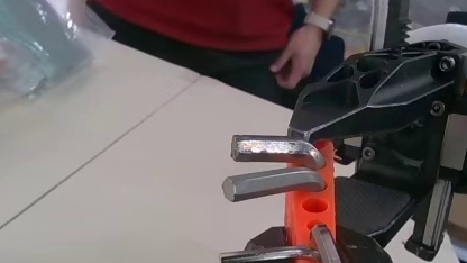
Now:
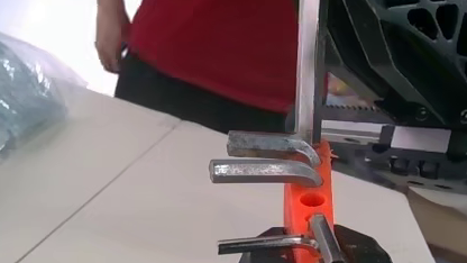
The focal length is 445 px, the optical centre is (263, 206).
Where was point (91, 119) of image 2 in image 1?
[116, 69]
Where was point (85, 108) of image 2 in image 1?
[110, 59]
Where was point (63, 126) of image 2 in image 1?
[90, 73]
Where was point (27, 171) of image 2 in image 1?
[58, 110]
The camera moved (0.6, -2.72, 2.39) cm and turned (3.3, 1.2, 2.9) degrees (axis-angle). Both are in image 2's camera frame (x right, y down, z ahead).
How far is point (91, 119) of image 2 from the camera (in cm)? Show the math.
Match in image 1: (116, 69)
Lens distortion: small
Corrected for the turn = (116, 69) rotated by (-3.3, -1.2, -2.9) degrees = (102, 103)
Parallax in y = 103 - 119 = -16 px
Pixels from centre = 103 - 206 = -103 px
Depth = (focal length × move down - pixels from centre × move ahead) / parallax = (445 × (-2.72) - (-103) × 2.39) / (-16) = (-1210.4 - (-246.17)) / (-16) = -964.23 / (-16) = 60.3 cm
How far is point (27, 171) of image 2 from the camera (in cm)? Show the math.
Match in image 1: (58, 110)
Lens distortion: small
Corrected for the turn = (58, 110) rotated by (-3.3, -1.2, -2.9) degrees = (45, 146)
Parallax in y = 146 - 171 = -25 px
Pixels from centre = 146 - 206 = -60 px
Depth = (focal length × move down - pixels from centre × move ahead) / parallax = (445 × (-2.72) - (-60) × 2.39) / (-25) = (-1210.4 - (-143.4)) / (-25) = -1067 / (-25) = 42.7 cm
